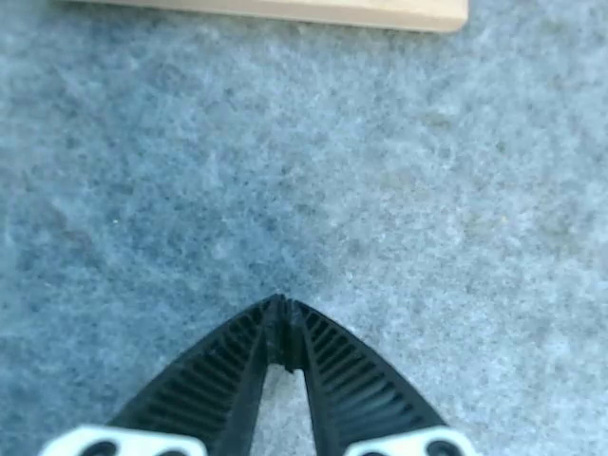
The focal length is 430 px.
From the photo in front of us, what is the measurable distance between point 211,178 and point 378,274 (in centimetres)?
5.7

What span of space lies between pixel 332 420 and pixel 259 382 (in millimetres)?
28

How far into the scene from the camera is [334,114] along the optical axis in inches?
5.05

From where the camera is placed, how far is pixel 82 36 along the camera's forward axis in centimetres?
12.2

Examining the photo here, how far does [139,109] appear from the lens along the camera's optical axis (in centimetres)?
12.3

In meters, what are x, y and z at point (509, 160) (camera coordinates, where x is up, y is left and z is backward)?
(0.021, -0.060, -0.134)

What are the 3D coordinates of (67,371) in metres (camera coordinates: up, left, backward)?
(-0.040, 0.069, -0.120)

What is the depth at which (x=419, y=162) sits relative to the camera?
13.1cm

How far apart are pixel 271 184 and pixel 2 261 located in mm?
77

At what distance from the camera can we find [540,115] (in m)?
0.135

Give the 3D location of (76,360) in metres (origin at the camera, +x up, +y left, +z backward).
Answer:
(-0.037, 0.067, -0.120)

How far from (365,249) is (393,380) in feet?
0.153

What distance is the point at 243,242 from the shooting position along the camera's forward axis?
0.410ft

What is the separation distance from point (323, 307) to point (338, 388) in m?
0.040

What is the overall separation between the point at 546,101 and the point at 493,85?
0.018m

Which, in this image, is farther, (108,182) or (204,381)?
(108,182)

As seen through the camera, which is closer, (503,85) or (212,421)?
(212,421)

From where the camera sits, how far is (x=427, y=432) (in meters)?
0.076

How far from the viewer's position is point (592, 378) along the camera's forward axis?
13.7cm

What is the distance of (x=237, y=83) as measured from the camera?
0.126 metres
